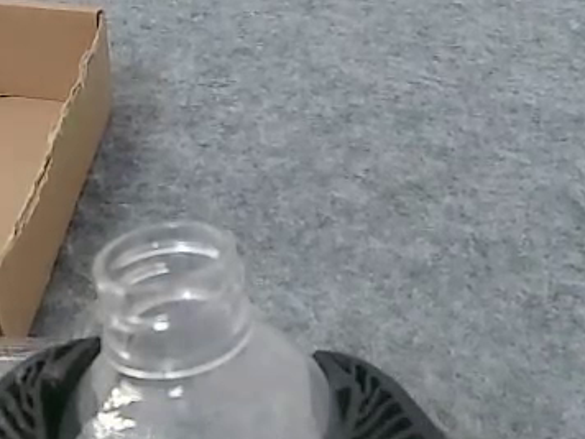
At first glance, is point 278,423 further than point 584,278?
No

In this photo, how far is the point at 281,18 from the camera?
42.2 cm

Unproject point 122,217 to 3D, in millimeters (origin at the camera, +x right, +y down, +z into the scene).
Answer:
(-72, -1, 309)

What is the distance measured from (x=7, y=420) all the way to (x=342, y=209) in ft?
0.76

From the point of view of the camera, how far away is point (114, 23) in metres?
0.41

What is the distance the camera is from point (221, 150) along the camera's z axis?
0.34 m

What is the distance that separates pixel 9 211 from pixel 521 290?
0.700ft

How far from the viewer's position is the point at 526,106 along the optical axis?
37.7 centimetres

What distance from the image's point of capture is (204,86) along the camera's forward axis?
1.229 feet

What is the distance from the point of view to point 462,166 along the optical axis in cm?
34.3

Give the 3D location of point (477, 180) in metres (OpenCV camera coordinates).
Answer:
(0.082, -0.018, 0.338)

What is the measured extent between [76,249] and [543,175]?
0.21 m

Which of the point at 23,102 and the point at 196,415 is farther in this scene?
the point at 23,102

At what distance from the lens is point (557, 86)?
0.39 meters

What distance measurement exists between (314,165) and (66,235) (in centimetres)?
11.5

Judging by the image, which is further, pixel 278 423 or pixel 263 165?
pixel 263 165

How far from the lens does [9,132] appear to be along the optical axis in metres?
0.34

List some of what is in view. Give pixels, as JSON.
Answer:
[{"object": "clear bottle", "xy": [176, 290]}]
